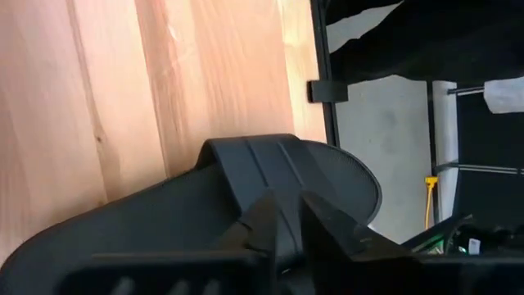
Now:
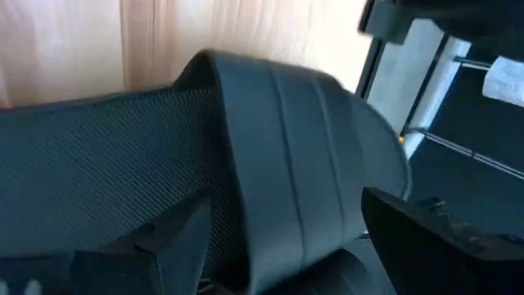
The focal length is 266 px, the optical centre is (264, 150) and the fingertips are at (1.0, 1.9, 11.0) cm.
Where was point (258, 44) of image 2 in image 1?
[242, 128]
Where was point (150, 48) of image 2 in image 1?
[177, 151]
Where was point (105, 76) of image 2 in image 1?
[155, 173]
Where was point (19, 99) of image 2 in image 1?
[111, 197]
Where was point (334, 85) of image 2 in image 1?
[293, 139]
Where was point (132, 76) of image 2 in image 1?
[170, 169]
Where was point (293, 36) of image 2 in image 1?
[265, 117]
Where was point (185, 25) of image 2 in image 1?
[194, 131]
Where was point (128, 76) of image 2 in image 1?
[168, 169]
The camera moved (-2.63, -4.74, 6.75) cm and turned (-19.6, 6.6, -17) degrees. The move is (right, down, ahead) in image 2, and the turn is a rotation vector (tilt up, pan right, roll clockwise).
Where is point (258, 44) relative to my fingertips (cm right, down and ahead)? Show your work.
Same point in image 1: (242, 128)
Lens distortion: small
With the camera's turn undone = (242, 128) rotated by (19.6, -6.6, 17) degrees = (230, 19)
Shift in x = 230 − 258 = -28 px
Pixels from centre = 230 − 264 = -34 px
Depth = (focal length × move right − pixels from centre × move ahead) / shift = (266 × (-2.63) − (-34) × 6.75) / (-28) = (-699.58 − (-229.5)) / (-28) = -470.08 / (-28) = 16.8 cm
Right of the camera = (x − centre x) × depth / focal length = (258 − 264) × 16.8 / 266 = -0.4 cm
Down from the camera = (y − centre y) × depth / focal length = (44 − 150) × 16.8 / 266 = -6.7 cm
From the fingertips = (right, down, depth) − fingertips = (-0.4, -6.7, 16.8) − (1.0, 1.9, 11.0) = (-1.4, -8.6, 5.8) cm
Between the fingers? no
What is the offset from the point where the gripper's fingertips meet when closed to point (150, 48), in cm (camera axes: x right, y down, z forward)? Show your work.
Same point in image 1: (177, 151)
Lens distortion: small
With the camera's turn undone = (177, 151) rotated by (19.6, -6.6, 17) degrees = (152, 21)
Shift in y = 21 − 48 = -27 px
Pixels from centre = 21 − 150 = -129 px
Depth = (focal length × move down − pixels from centre × move ahead) / shift = (266 × (-4.74) − (-129) × 6.75) / (-27) = (-1260.84 − (-870.75)) / (-27) = -390.09 / (-27) = 14.4 cm
Right of the camera = (x − centre x) × depth / focal length = (150 − 264) × 14.4 / 266 = -6.2 cm
Down from the camera = (y − centre y) × depth / focal length = (48 − 150) × 14.4 / 266 = -5.5 cm
From the fingertips = (right, down, depth) − fingertips = (-6.2, -5.5, 14.4) − (1.0, 1.9, 11.0) = (-7.2, -7.4, 3.4) cm
Between the fingers? no
